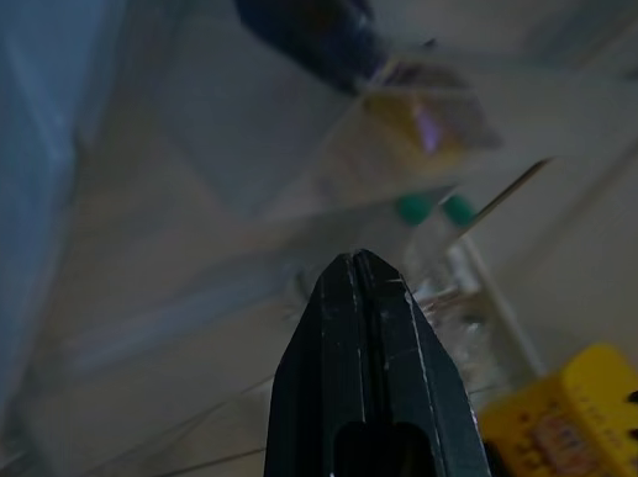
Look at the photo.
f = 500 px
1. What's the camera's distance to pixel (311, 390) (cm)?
7.2 cm
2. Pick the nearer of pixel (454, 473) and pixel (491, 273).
Pixel (454, 473)
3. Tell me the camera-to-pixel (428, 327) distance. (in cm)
8.0 cm
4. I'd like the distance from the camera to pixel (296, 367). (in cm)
7.6 cm
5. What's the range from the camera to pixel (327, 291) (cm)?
8.6 cm
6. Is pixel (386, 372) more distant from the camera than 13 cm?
Nope
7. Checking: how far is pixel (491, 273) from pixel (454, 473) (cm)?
85.3 cm
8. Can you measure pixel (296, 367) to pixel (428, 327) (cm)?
2.2 cm
